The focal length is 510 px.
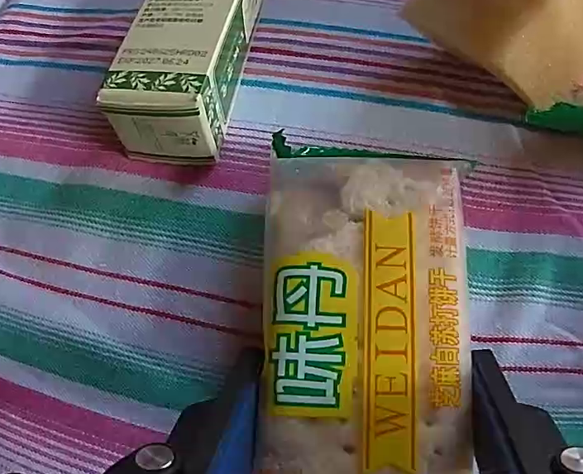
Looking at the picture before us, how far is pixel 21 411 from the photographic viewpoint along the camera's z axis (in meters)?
0.12

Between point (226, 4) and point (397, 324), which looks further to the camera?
point (226, 4)

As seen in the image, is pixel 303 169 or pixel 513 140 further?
pixel 513 140

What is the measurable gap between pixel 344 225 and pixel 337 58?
7.5cm

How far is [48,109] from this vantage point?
165mm

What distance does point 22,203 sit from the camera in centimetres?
15.0

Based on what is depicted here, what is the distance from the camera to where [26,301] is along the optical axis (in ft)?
0.45

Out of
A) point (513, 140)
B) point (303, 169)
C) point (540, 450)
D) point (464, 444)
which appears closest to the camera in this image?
point (540, 450)

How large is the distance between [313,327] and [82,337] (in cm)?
6.8

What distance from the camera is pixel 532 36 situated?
0.372ft

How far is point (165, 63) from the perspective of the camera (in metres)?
0.13

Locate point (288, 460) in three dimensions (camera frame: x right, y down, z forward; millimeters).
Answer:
(-2, 47, 100)

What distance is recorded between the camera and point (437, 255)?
113mm

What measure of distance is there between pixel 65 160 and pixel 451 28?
0.412ft

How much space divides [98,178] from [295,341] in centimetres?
8.6

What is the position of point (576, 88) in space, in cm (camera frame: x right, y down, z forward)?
(8.5, -4.5, 13.1)

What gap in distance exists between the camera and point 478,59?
0.403ft

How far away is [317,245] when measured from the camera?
11.6cm

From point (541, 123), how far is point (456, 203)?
5.6 cm

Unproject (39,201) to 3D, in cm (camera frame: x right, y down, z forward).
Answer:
(-8.2, -1.1, 15.0)

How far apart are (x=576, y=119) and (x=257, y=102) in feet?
0.34

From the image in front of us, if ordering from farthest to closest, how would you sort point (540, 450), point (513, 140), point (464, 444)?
point (513, 140) → point (464, 444) → point (540, 450)

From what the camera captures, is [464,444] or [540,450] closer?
[540,450]
